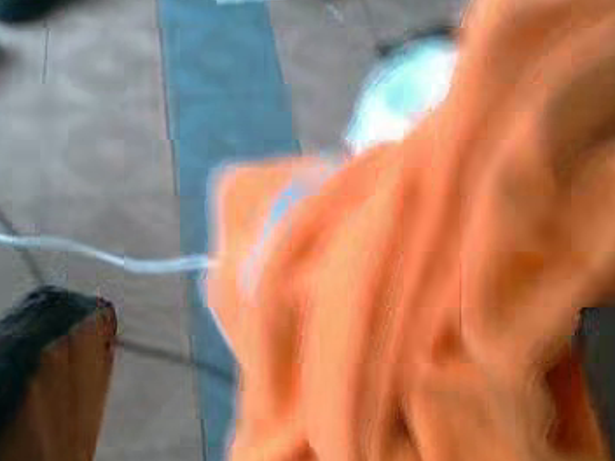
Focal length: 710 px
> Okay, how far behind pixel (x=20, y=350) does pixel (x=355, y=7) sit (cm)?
around 110.9 cm
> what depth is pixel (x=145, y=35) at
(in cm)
around 112.0 cm
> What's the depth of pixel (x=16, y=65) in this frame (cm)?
around 106.9 cm
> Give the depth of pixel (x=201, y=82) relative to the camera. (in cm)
around 107.4 cm
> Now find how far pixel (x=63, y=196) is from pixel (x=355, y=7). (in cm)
around 56.5 cm
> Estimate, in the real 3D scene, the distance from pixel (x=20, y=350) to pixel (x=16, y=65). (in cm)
around 111.0 cm
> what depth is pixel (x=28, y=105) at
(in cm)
around 103.3 cm
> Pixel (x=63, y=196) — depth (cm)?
around 95.9 cm
